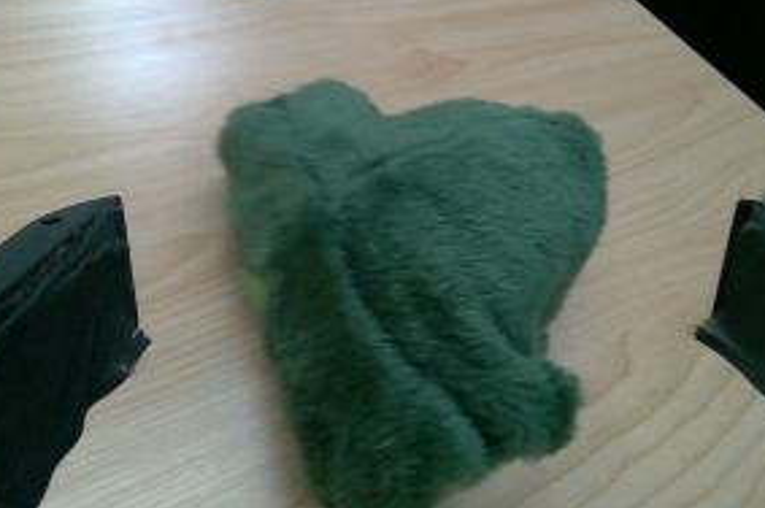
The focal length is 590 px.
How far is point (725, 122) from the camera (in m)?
0.331
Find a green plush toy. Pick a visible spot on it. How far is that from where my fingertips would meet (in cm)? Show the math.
Where the fingertips would meet: at (412, 247), depth ~ 11.4 cm
Green plush toy: at (420, 214), depth ~ 15.1 cm
Forward = object depth - fingertip depth = 15.1 - 11.4 = 3.7 cm
Right of the fingertips ~ 0.5 cm
Down from the fingertips ~ -0.6 cm
Straight-line distance = sqrt(forward**2 + right**2 + down**2) = sqrt(3.7**2 + 0.5**2 + (-0.6)**2) = 3.8 cm
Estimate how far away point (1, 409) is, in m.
0.060
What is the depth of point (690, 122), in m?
0.324
